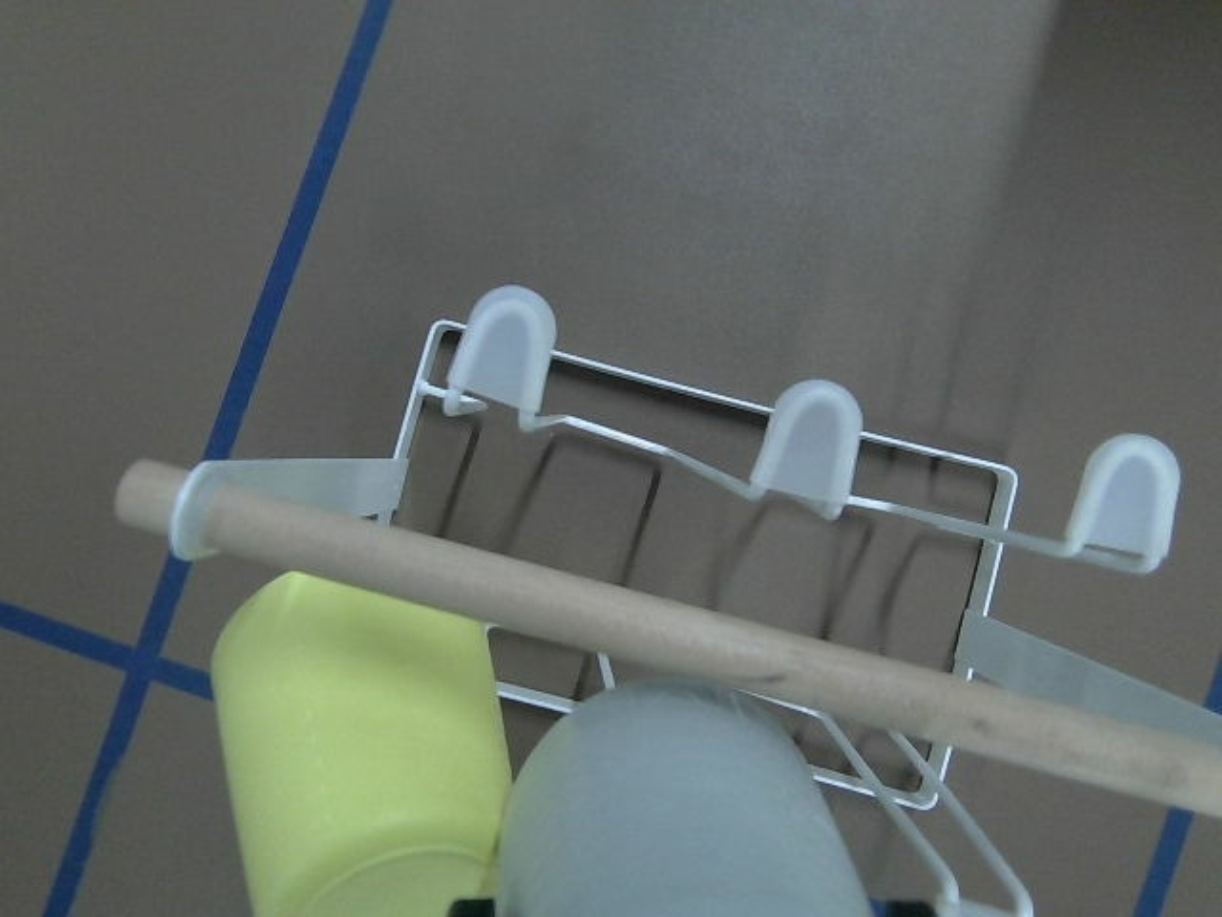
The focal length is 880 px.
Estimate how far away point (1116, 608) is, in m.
0.342
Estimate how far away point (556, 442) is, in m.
0.342
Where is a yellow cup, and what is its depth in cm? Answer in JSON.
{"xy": [363, 734], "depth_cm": 18.6}
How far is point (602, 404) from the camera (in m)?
0.342
